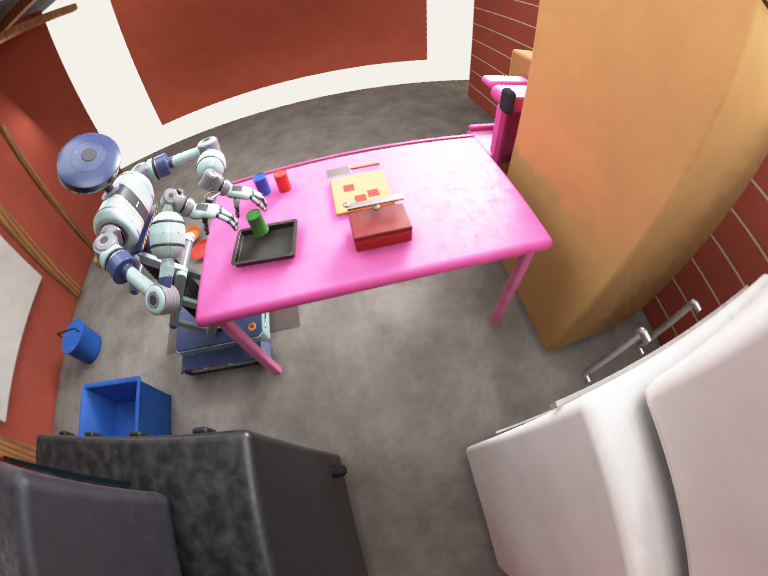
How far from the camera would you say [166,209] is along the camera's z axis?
781 millimetres

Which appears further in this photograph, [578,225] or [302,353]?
[302,353]

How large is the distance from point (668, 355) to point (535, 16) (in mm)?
2955

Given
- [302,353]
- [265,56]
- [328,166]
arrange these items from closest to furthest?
1. [328,166]
2. [302,353]
3. [265,56]

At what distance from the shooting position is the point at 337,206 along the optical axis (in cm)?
130.3

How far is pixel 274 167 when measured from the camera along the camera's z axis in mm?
2885

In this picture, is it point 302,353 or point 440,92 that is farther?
point 440,92

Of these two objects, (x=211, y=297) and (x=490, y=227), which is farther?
(x=490, y=227)

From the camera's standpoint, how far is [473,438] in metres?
1.470

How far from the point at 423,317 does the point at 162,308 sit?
1.436 metres

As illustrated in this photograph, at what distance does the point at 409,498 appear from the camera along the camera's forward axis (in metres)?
1.324

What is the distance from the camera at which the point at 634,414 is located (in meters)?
0.403

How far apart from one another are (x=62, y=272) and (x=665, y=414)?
13.253ft

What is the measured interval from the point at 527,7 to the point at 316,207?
2.744 m

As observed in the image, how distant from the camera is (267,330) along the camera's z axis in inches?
69.59

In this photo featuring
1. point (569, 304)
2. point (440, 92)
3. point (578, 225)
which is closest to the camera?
point (578, 225)

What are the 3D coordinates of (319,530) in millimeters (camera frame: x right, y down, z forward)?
(-201, 756, 758)

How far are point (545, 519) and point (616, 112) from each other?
1286 mm

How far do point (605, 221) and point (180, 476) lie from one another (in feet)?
5.169

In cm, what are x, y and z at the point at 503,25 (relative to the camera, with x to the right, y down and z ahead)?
(122.9, -270.1, 225.6)

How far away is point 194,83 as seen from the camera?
3921mm

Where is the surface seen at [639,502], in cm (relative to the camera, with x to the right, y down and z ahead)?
(43.6, 36.6, 31.5)

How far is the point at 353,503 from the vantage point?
1323 mm
